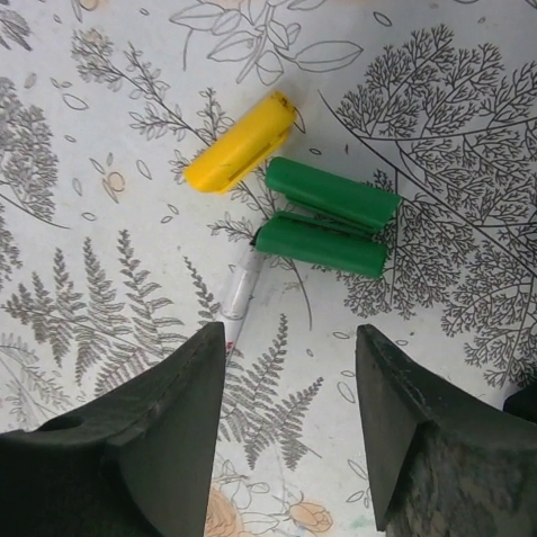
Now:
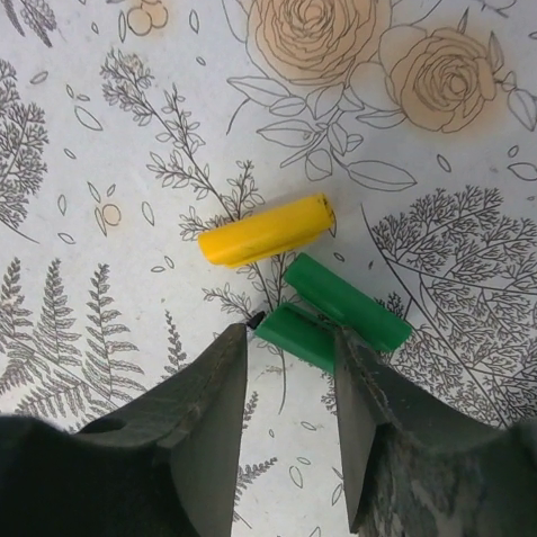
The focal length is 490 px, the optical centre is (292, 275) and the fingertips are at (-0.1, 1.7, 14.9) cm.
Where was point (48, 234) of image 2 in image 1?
[75, 218]
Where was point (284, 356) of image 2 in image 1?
[297, 269]
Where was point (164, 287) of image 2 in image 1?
[176, 234]
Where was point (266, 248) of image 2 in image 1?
[244, 162]
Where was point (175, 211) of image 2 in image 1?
[163, 159]
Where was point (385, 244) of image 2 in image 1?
[354, 123]
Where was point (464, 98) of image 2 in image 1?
out of view
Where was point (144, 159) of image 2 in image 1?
[127, 120]
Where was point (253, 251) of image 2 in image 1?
[234, 169]
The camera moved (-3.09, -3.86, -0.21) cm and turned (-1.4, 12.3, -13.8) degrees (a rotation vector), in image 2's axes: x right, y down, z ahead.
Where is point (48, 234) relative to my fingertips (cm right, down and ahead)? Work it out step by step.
In image 1: (75, 218)
Lens distortion: small
With the camera's turn undone = (75, 218) rotated by (1.4, -12.3, 13.8) degrees = (-41, 127)
Parallax in y = 127 - 234 = -107 px
Pixels from centre = 127 - 275 = -148 px
Depth = (focal length * move down - pixels from centre * move ahead) / parallax = (490 * (-3.86) - (-148) * (-0.21)) / (-107) = (-1891.4 - 31.08) / (-107) = -1922.48 / (-107) = 18.0 cm
Right of the camera = (x - centre x) * depth / focal length = (48 - 292) * 18.0 / 490 = -9.0 cm
Down from the camera = (y - centre y) * depth / focal length = (234 - 275) * 18.0 / 490 = -1.5 cm
Offset = (right, down, depth) - fingertips = (-9.0, -1.5, 18.0) - (-0.1, 1.7, 14.9) = (-8.9, -3.2, 3.1) cm
Is that point where the fingertips would close? no
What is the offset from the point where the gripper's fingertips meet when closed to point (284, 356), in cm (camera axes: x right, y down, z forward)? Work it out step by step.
In image 1: (297, 269)
Lens distortion: small
With the camera's turn undone = (297, 269) rotated by (1.4, -12.3, 13.8) degrees = (194, 245)
Parallax in y = 245 - 356 = -111 px
Pixels from centre = 245 - 275 = -30 px
Depth = (focal length * move down - pixels from centre * move ahead) / parallax = (490 * (-3.86) - (-30) * (-0.21)) / (-111) = (-1891.4 - 6.3) / (-111) = -1897.7 / (-111) = 17.1 cm
Right of the camera = (x - centre x) * depth / focal length = (284 - 292) * 17.1 / 490 = -0.3 cm
Down from the camera = (y - centre y) * depth / focal length = (356 - 275) * 17.1 / 490 = 2.8 cm
Offset = (right, down, depth) - fingertips = (-0.3, 2.8, 17.1) - (-0.1, 1.7, 14.9) = (-0.2, 1.1, 2.2) cm
Is that point where the fingertips would close? no
